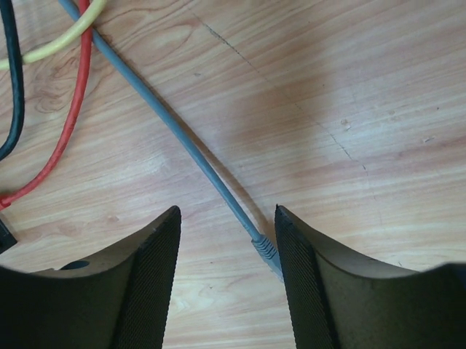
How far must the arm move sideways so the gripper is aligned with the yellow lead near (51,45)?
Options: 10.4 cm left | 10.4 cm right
10.4 cm left
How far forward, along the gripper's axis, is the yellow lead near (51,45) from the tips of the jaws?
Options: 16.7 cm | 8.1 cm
8.1 cm
